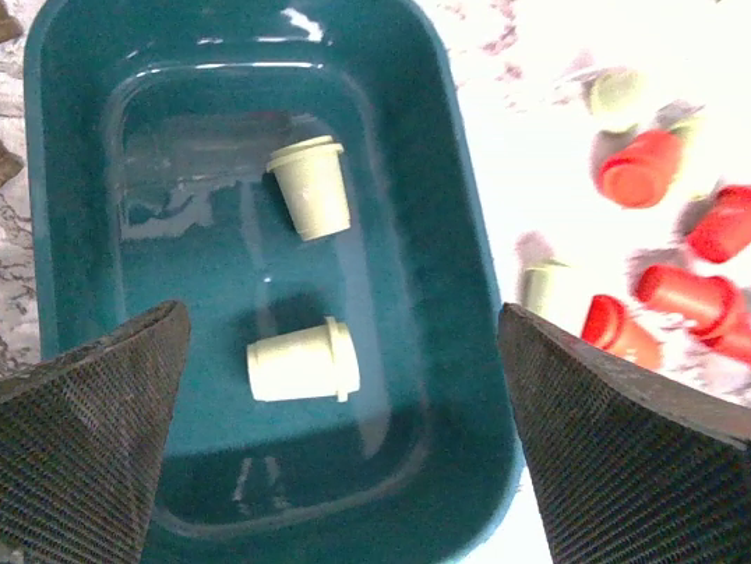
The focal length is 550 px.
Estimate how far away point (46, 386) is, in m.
0.089
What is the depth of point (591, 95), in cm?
32.6
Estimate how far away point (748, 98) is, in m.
0.366
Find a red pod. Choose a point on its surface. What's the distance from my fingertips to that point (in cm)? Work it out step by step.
Where the fingertips would meet: at (324, 313), depth ≈ 15.0 cm
Red pod: at (746, 214), depth ≈ 30.8 cm
Forward = object depth - fingertip depth = 30.8 - 15.0 = 15.8 cm
Right of the fingertips ≈ 23.3 cm
Down from the fingertips ≈ -3.7 cm
Straight-line distance = √(forward² + right² + down²) = √(15.8² + 23.3² + (-3.7)²) = 28.4 cm
